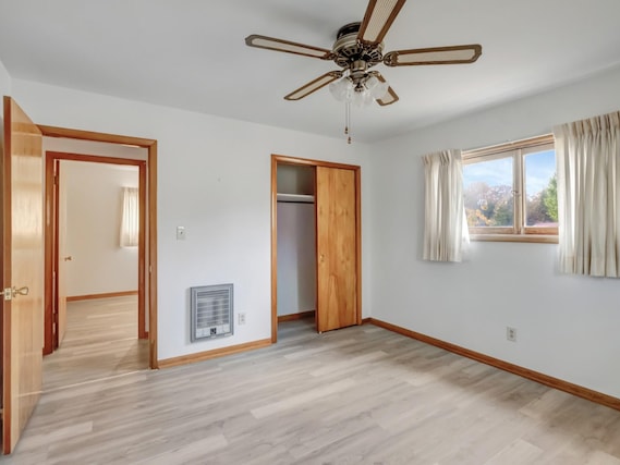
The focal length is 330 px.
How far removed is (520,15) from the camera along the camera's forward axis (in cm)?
174

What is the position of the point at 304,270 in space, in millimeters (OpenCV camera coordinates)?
(-78, 555, 4774)

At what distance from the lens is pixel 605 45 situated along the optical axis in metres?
2.02

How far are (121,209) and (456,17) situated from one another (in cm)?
637

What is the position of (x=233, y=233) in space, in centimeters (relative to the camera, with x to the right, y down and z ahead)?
(-80, 1, 342)

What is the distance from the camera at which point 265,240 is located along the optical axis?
3626 mm

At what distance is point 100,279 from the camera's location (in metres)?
6.10

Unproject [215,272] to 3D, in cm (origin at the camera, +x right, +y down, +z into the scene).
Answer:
(-96, 41, 332)

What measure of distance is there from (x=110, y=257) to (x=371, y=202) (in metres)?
5.04

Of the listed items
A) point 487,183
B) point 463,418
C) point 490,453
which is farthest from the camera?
point 487,183

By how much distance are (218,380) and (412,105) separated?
2984mm

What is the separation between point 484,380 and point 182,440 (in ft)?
7.79

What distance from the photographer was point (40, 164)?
8.04 feet

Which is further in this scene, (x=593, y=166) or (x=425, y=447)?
(x=593, y=166)

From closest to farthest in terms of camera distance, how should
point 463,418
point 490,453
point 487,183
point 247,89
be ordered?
1. point 490,453
2. point 463,418
3. point 247,89
4. point 487,183

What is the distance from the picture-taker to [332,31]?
1.86 m

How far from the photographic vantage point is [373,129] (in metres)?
3.72

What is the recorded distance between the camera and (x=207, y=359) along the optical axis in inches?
127

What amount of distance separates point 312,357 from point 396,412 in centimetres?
114

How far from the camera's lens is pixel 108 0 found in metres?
1.62

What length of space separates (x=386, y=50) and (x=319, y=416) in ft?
8.06

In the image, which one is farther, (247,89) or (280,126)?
(280,126)

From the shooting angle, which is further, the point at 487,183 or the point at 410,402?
the point at 487,183
